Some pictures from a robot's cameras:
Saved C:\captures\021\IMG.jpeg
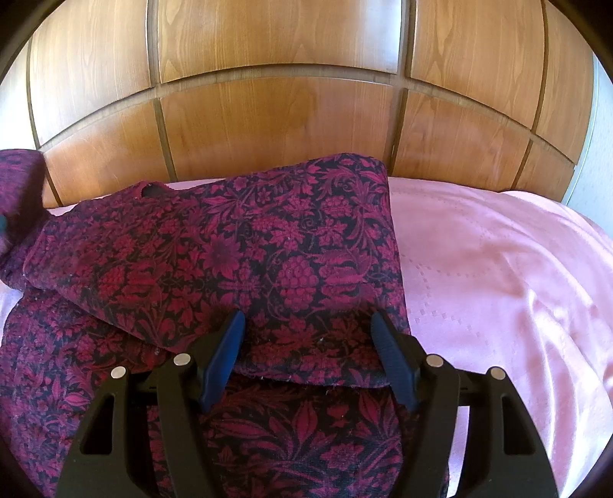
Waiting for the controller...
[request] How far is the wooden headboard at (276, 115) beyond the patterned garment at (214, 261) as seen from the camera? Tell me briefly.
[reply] Something like 171 mm.
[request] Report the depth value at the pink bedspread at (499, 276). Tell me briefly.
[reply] Estimated at 171 mm.
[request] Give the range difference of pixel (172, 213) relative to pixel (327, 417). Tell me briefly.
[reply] Looks like 84 mm.
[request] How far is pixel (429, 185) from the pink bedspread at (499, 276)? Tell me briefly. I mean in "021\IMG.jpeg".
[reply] It comes to 200 mm.
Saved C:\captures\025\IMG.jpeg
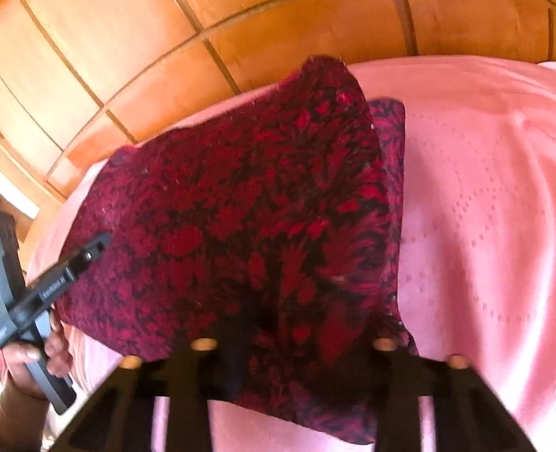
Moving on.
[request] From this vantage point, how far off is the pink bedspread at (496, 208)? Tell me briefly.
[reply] 130 mm from the camera.
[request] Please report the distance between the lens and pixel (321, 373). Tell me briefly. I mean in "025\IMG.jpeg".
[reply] Pixel (321, 373) sits about 85 mm away.
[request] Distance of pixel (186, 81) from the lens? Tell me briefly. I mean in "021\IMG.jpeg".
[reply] About 254 mm.
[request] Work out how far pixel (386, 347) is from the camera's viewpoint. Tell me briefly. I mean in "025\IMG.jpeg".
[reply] Maybe 73 mm.
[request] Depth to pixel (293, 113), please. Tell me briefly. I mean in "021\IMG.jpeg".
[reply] Close to 320 mm.
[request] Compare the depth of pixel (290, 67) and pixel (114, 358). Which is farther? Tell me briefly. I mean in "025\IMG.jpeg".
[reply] The more distant is pixel (290, 67).
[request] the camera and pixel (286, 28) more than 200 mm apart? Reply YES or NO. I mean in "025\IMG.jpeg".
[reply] YES
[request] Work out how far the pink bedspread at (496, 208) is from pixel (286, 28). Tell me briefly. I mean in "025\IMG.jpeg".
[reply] It comes to 483 mm.
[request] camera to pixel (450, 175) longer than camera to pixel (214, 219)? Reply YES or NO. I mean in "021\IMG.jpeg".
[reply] YES
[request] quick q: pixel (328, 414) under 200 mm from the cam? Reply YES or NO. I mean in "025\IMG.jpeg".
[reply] YES
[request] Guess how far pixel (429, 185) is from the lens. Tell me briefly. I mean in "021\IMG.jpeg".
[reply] It's roughly 323 mm from the lens.
